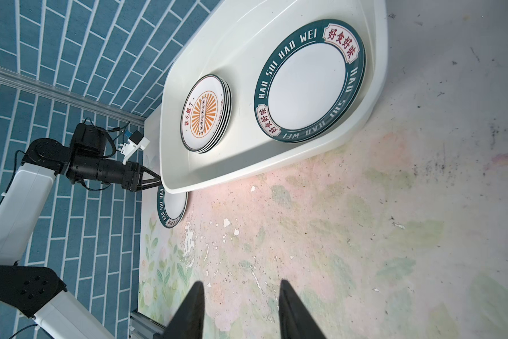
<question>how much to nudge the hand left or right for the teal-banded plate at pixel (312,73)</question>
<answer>0.125 meters right.</answer>
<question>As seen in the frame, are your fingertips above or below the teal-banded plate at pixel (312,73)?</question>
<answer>Below.</answer>
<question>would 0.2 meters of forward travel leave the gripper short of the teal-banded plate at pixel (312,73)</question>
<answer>Yes.</answer>
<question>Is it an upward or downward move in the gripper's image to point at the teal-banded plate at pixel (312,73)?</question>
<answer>Up.</answer>
